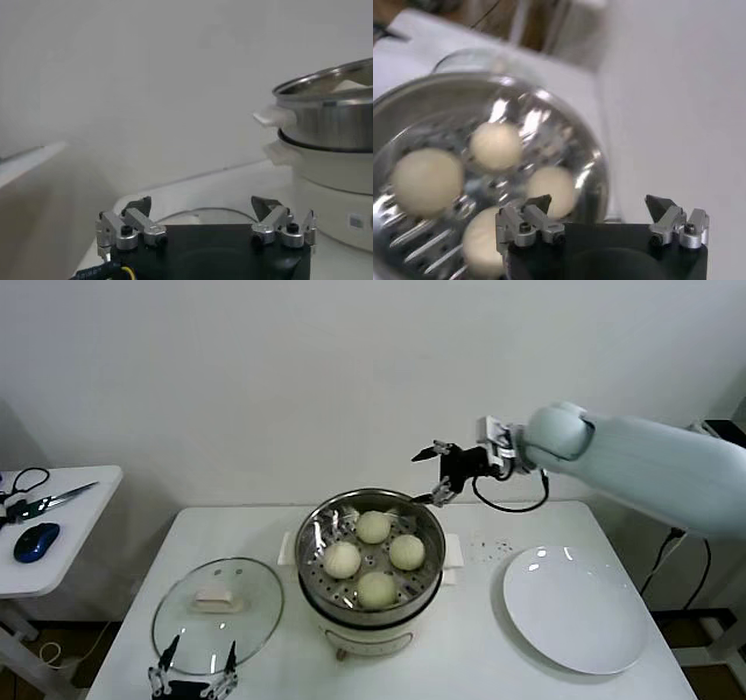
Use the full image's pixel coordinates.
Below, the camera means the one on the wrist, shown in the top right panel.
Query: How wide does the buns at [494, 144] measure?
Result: 7.2 centimeters
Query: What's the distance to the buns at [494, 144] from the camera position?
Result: 34.7 centimeters
